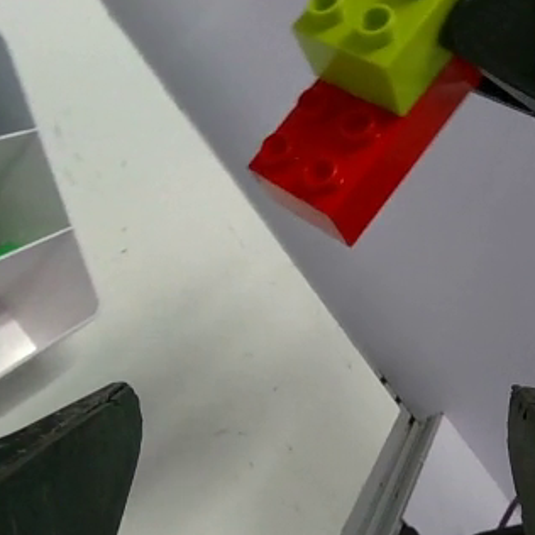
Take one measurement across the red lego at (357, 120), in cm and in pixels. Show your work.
Real size ≈ 3.4 cm
Edges: (313, 86), (413, 163)
Apparent size = √((413 - 313)² + (163 - 86)²) = 126 px
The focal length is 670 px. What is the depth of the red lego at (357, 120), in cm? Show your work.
Depth = focal length · real size / apparent size = 670 · 3.4 / 126 = 18.1 cm
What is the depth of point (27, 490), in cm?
9.7
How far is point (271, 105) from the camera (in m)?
0.699
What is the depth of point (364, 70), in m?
0.160
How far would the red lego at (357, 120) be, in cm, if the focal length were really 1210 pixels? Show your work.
Depth = focal length · real size / apparent size = 1210 · 3.4 / 126 = 32.7 cm
